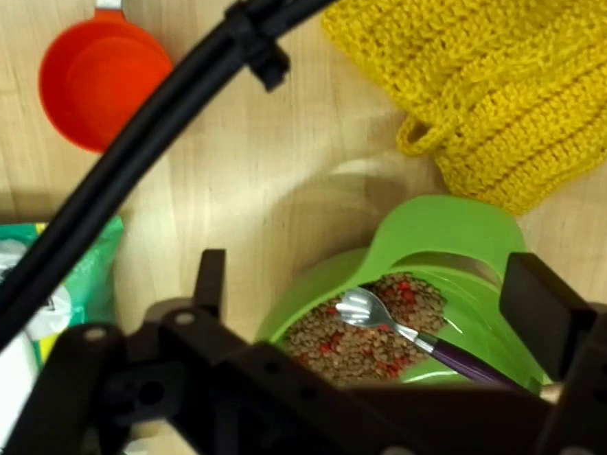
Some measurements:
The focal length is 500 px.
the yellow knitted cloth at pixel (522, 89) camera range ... 31.2 cm.
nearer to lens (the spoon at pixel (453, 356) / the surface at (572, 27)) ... The surface at (572, 27).
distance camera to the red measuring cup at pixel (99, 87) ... 29.4 cm.
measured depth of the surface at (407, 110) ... 29.7 cm.
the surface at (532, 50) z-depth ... 28.5 cm.
